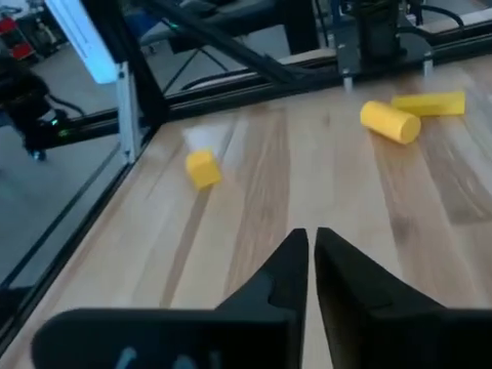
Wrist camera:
Using pixel coordinates with the origin at the top-left corner, does the small cube at x=204, y=168 have a smaller x value than the short cylinder at x=390, y=121?
A. no
B. yes
Answer: B
Which would be the incorrect pick if the instruction was 'take the one on the right in this view', the small cube at x=204, y=168 or the short cylinder at x=390, y=121?
A. the small cube
B. the short cylinder
Answer: A
If this photo were rotated 180 degrees, which would then sit nearer the bottom edge, the small cube at x=204, y=168 or the bar at x=429, y=103?
A. the small cube
B. the bar
Answer: B
